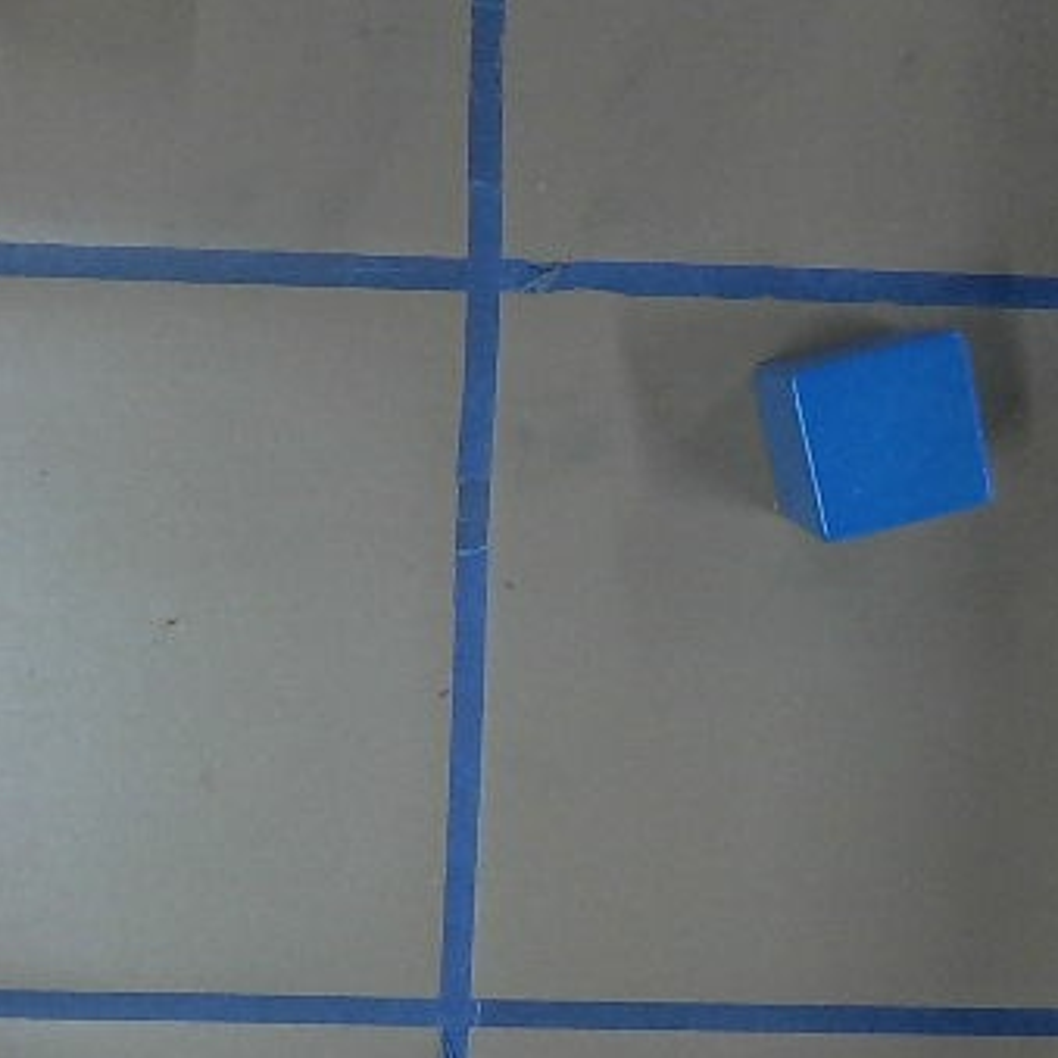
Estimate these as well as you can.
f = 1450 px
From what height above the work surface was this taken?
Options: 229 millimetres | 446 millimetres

446 millimetres

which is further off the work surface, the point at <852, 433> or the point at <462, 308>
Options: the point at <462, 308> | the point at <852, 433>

the point at <852, 433>

